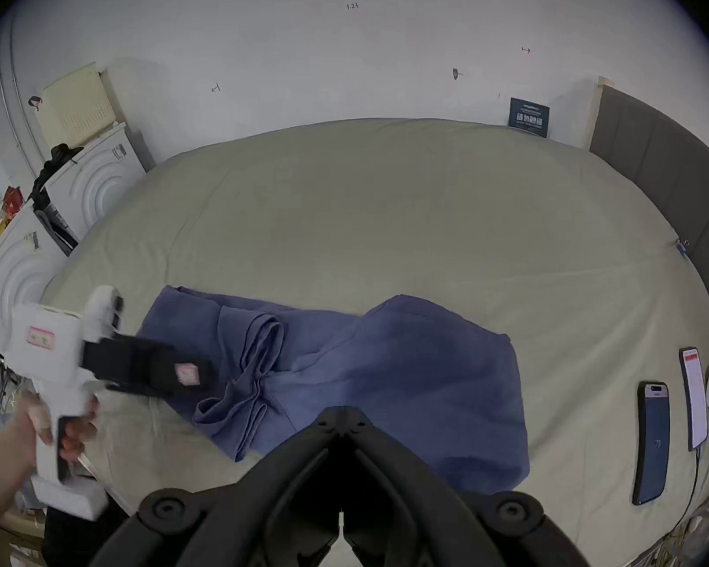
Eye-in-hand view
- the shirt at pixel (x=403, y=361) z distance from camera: 17.0 centimetres
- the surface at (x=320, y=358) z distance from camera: 19.7 centimetres
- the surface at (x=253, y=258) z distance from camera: 33.5 centimetres
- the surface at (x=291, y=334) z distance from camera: 22.5 centimetres
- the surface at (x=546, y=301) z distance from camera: 23.8 centimetres
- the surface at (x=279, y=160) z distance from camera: 58.4 centimetres
